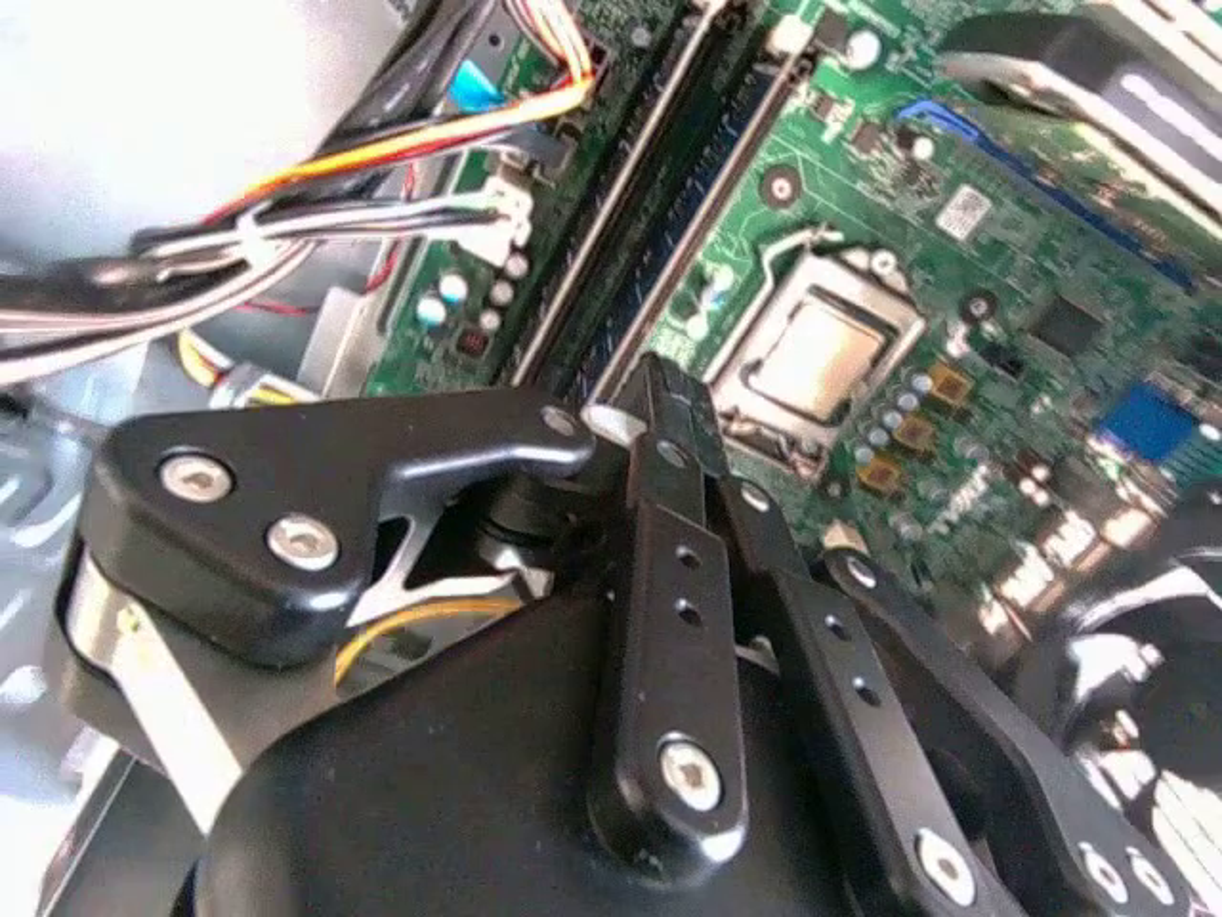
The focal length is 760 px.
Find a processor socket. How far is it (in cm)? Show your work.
Position in the image: (821, 339)
Edges: (766, 457), (863, 249)
Size in pixels = √((863 − 766)² + (457 − 249)²) = 230 px
Physical size ≈ 7.3 cm
Distance = focal length × physical size / size in pixels = 760 × 7.3 / 230 = 24.1 cm
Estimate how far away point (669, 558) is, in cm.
9.2
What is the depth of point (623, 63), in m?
0.192
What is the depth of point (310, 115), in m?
0.209
